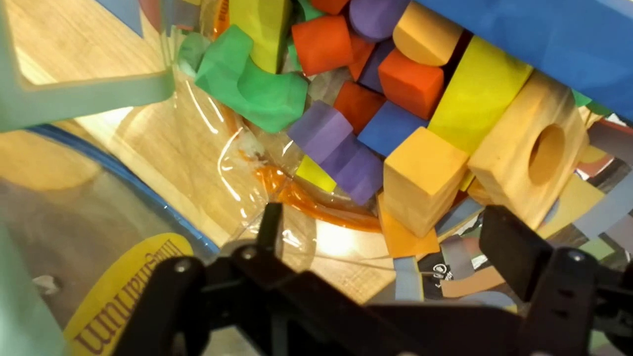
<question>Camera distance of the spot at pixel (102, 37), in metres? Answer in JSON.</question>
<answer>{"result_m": 0.318}</answer>
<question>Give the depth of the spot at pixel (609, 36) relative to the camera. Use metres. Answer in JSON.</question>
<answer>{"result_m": 0.164}</answer>
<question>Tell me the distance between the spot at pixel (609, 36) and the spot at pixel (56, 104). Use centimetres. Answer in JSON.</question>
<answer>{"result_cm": 24.2}</answer>
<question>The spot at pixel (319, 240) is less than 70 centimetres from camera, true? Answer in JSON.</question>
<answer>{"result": true}</answer>
